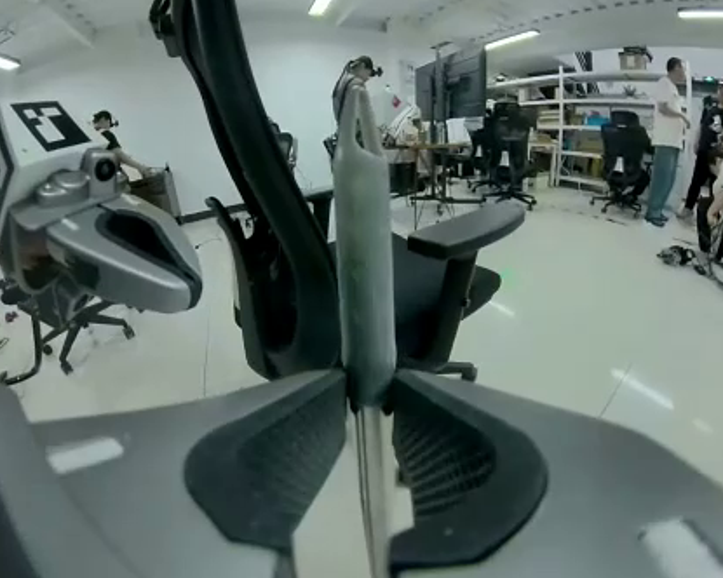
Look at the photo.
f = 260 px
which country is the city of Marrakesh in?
Morocco
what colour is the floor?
White or very pale grey
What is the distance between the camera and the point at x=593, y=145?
280 centimeters
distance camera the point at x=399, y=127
198 centimeters
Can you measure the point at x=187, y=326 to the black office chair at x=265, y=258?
110 centimeters
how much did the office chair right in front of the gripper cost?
Can't tell from the photo.
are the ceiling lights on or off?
The ceiling lights are on.
